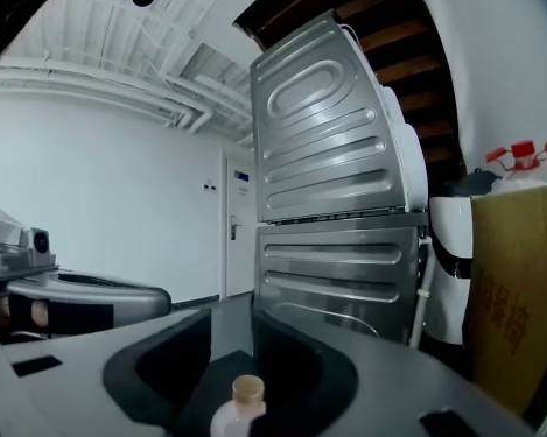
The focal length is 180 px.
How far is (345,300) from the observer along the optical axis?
1.449 feet

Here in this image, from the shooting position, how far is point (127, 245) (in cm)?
128.1

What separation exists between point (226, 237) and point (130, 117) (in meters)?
1.839

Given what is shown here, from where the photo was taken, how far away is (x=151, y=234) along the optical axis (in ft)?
4.830

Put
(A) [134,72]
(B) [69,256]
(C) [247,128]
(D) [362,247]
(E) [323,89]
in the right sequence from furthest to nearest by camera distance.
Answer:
(C) [247,128] → (A) [134,72] → (B) [69,256] → (E) [323,89] → (D) [362,247]

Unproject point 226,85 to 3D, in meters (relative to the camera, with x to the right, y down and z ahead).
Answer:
(-0.404, -1.338, 1.489)

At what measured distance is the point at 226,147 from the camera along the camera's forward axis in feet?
7.818

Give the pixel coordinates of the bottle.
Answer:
[239,427]

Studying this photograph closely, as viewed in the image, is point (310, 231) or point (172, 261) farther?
point (172, 261)

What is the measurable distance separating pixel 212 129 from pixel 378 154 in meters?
2.358

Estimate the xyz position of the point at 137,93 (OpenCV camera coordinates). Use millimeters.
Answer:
(-1236, -1243, 1169)

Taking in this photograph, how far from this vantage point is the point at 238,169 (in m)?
2.493

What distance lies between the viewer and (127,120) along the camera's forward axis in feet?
4.365

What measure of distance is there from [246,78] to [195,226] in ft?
5.858

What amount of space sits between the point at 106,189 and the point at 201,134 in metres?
1.368

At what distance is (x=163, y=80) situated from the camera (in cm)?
125.9

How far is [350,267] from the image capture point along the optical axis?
0.448 meters

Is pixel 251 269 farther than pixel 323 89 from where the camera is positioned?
Yes
